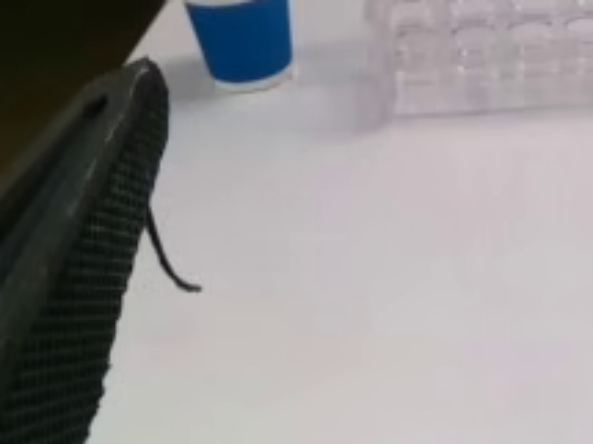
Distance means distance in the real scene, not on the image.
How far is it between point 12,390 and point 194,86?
1.840 ft

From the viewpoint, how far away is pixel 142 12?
2.74 metres

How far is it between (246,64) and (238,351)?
0.24 metres

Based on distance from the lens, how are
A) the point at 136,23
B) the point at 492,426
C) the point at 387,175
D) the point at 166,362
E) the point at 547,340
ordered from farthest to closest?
the point at 136,23 → the point at 387,175 → the point at 166,362 → the point at 547,340 → the point at 492,426

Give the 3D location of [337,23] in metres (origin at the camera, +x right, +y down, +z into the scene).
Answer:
(0.033, -0.152, 0.675)

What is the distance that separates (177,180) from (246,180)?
0.140ft

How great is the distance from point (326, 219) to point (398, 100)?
0.340 ft

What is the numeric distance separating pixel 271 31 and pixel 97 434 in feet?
0.96

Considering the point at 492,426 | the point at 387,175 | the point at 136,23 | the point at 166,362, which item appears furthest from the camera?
the point at 136,23

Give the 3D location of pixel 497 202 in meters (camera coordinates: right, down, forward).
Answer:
(0.108, -0.010, 0.469)

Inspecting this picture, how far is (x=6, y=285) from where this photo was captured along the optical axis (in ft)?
0.29

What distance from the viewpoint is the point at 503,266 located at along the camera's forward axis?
43.1cm

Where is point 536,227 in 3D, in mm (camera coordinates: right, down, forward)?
(123, 3, 447)

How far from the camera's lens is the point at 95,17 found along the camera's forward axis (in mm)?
2758

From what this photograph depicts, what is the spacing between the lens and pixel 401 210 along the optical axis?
0.48m

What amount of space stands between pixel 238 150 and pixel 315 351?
183 millimetres

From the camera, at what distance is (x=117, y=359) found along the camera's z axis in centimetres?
43.1

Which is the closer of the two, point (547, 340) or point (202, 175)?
point (547, 340)

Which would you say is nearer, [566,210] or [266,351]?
[266,351]

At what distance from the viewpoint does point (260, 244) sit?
1.572 feet

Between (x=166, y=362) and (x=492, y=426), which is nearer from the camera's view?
(x=492, y=426)

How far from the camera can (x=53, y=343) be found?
0.09m

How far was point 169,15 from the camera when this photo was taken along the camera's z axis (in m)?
0.74
